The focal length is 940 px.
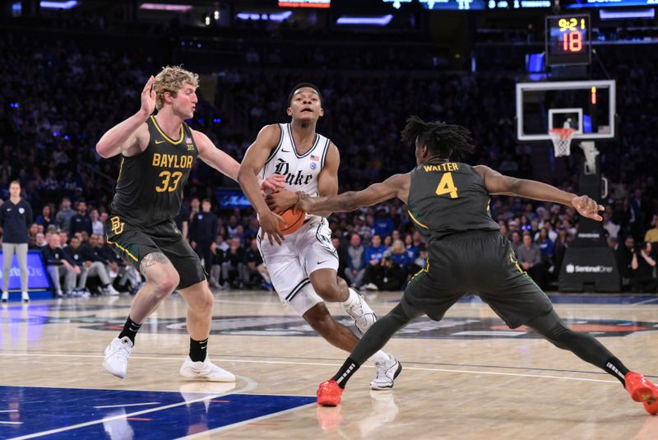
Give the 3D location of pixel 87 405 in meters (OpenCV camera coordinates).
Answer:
(-1.41, 1.09, 5.50)

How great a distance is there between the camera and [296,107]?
6496 mm

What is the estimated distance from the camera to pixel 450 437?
455 cm

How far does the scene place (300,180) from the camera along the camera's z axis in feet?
21.5

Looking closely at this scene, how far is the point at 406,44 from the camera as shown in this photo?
3584 cm

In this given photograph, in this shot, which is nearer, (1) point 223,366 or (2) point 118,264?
(1) point 223,366

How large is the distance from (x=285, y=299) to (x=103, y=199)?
1773 cm

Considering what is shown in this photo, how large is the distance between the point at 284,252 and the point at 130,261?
1058 millimetres

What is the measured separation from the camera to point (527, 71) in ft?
109

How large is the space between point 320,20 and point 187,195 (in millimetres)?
14116

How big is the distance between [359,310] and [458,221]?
1.27 metres

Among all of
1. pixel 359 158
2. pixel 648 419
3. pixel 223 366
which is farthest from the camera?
pixel 359 158

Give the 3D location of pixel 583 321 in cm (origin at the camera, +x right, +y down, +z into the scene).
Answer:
(307, 122, 1134)

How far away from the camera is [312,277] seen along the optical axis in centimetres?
637

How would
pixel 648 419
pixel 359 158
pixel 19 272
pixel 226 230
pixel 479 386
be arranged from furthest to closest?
pixel 359 158, pixel 226 230, pixel 19 272, pixel 479 386, pixel 648 419

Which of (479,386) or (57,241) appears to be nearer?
(479,386)

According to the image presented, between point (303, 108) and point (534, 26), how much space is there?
31360 mm

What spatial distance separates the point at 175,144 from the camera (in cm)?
662

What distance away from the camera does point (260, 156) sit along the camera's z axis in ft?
21.1

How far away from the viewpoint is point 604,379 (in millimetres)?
6414

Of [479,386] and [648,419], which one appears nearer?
[648,419]

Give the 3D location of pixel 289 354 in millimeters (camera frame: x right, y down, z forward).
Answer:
(-337, 1163, 8102)

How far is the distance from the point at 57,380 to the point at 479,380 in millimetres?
2951
